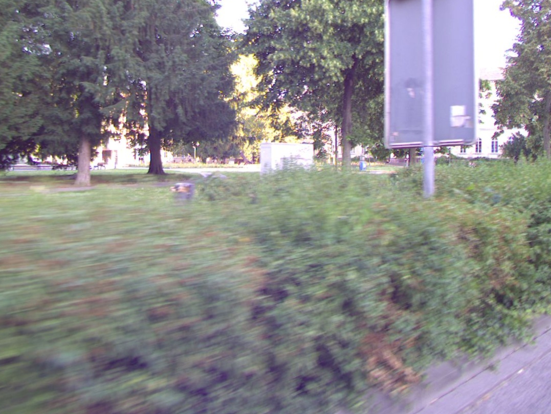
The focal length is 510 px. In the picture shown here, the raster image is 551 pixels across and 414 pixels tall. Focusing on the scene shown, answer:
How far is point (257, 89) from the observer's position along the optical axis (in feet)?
68.0

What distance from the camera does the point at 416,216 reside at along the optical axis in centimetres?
368

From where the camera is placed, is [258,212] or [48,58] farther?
[48,58]

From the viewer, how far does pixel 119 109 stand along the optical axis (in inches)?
716

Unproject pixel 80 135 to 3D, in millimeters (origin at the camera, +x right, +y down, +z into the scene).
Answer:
(-8148, -2846, 20345)

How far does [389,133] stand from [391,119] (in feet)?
0.57

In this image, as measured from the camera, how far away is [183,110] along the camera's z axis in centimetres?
2009

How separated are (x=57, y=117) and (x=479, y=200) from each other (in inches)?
702

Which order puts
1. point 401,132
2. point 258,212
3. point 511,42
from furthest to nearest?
point 511,42 > point 401,132 > point 258,212

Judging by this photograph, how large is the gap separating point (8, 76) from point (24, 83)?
4.85ft

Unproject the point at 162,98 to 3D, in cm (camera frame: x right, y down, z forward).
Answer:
(-407, -375, 1766)

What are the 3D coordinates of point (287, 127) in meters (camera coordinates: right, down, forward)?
(0.45, -3.11, 20.67)

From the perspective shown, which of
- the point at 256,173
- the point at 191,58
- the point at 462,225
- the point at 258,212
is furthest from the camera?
the point at 191,58

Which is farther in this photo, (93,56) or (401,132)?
(93,56)

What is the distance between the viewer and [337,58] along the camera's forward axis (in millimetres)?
15535

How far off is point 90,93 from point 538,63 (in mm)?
27239

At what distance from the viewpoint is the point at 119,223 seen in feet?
32.0

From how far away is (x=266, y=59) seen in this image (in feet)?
57.7

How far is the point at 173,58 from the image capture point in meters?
16.7

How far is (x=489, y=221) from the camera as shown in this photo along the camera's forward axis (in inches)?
166

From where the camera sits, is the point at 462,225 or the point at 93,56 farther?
the point at 93,56

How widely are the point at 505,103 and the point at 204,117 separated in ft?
71.0

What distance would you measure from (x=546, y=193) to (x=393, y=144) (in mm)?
1608
